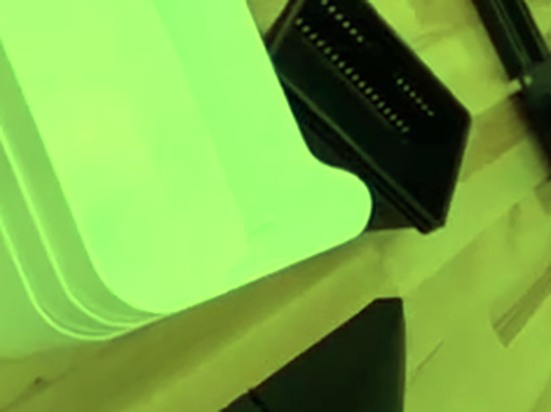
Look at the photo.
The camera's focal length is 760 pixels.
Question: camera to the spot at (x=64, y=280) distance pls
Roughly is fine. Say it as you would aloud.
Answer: Two hundred seventy-five millimetres

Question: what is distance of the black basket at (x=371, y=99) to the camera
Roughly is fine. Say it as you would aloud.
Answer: Five hundred forty-four millimetres

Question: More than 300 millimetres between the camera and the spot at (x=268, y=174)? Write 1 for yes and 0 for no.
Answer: 1

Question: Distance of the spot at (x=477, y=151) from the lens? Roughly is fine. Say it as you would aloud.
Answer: Six hundred fifty-nine millimetres

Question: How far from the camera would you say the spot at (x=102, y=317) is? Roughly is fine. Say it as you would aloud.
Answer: Two hundred seventy-three millimetres

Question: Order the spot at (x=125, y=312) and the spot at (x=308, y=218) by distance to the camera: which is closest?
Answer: The spot at (x=125, y=312)

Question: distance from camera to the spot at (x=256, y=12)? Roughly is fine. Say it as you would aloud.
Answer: Five hundred twenty-nine millimetres

